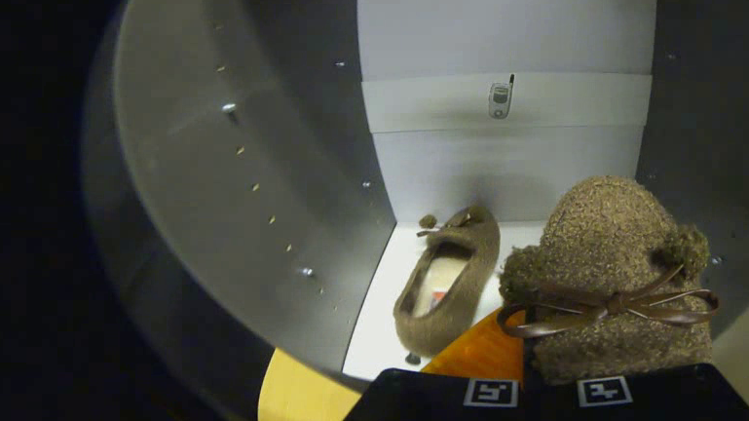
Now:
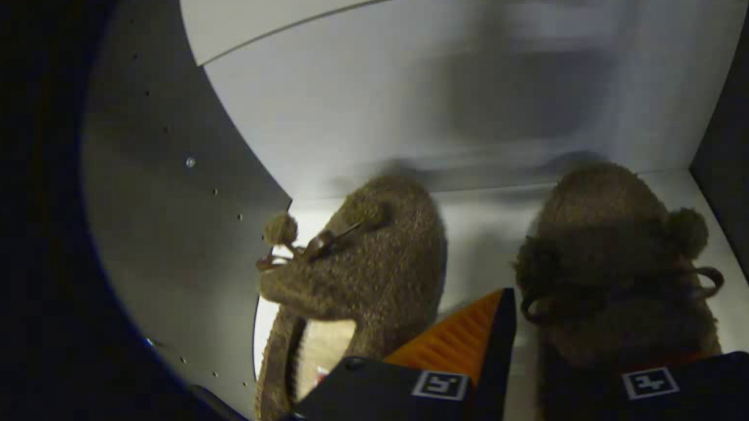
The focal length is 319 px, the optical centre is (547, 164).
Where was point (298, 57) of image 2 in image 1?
[443, 144]
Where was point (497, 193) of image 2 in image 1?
[526, 223]
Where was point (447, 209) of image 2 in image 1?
[501, 228]
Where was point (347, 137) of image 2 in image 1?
[455, 186]
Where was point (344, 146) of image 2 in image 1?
[451, 191]
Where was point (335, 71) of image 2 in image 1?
[461, 154]
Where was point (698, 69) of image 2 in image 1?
[622, 161]
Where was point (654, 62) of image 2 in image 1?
[600, 159]
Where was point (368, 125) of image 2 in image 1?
[470, 181]
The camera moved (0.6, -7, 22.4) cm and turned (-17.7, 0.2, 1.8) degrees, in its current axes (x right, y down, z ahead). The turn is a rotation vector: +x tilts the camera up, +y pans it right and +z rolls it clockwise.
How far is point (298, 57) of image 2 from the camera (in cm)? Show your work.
In image 1: (443, 144)
Lens distortion: too large to triangulate
Estimated depth: about 12.6 cm
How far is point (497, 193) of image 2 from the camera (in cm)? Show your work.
In image 1: (526, 223)
Lens distortion: too large to triangulate
Estimated depth: about 22.5 cm
